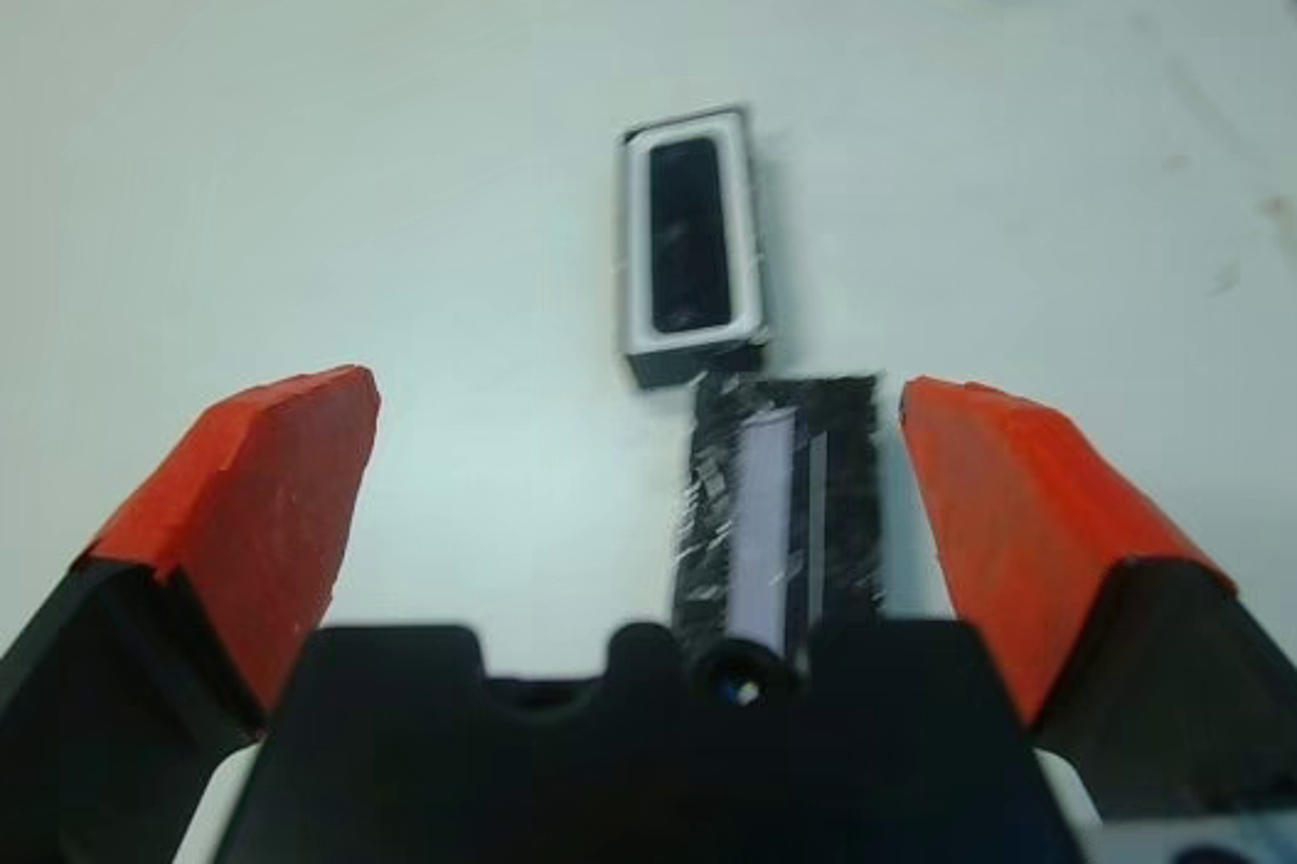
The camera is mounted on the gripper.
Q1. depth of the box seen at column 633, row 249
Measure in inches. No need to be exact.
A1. Maybe 10in.

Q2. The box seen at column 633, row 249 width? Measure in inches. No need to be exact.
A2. 2in wide.

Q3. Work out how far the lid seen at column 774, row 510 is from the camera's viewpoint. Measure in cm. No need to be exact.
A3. That's 20cm.

